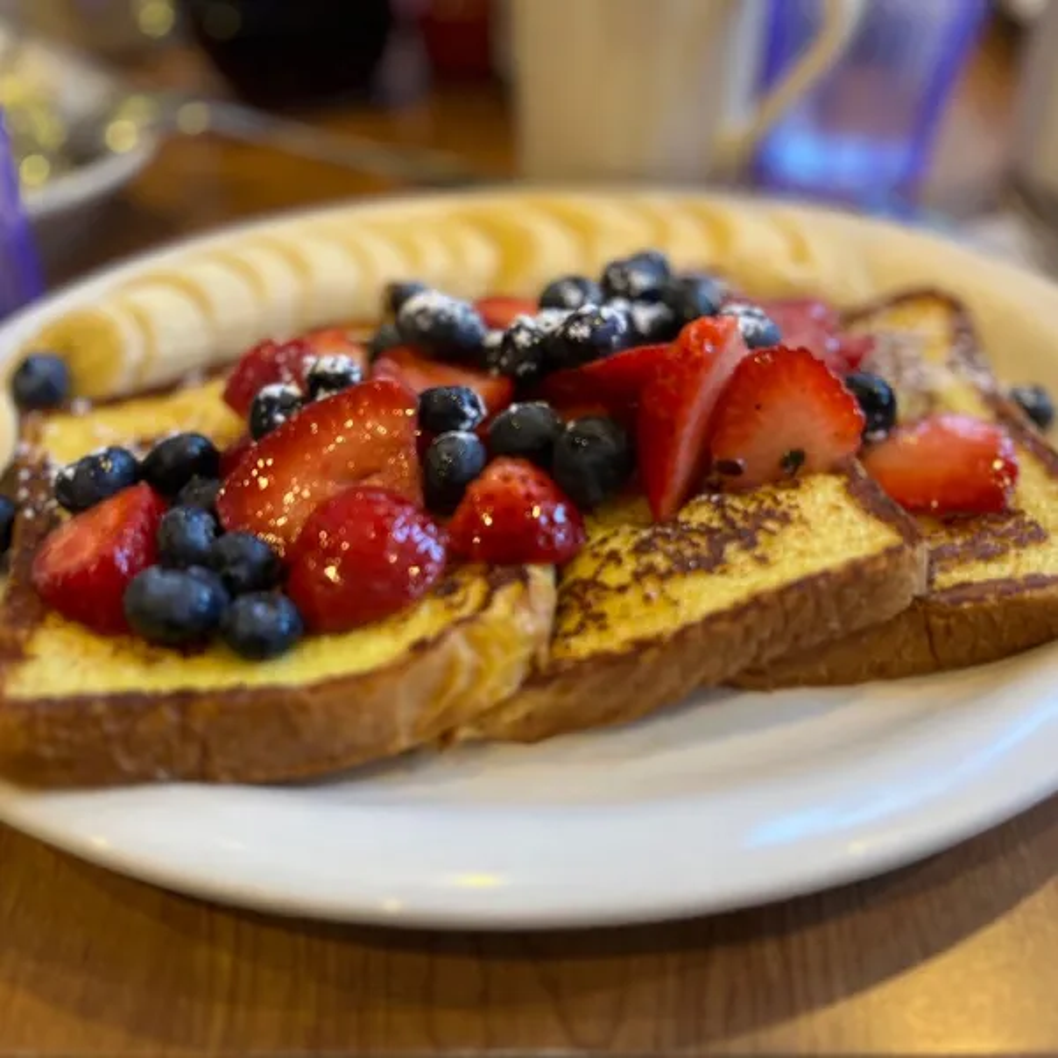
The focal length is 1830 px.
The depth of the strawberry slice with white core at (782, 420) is 34.0 centimetres.
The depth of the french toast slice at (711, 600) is 32.3 centimetres.
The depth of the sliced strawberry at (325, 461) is 33.4 centimetres.
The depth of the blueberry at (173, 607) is 30.8 centimetres.
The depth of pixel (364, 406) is 34.0 centimetres.
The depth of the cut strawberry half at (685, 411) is 33.7 centimetres.
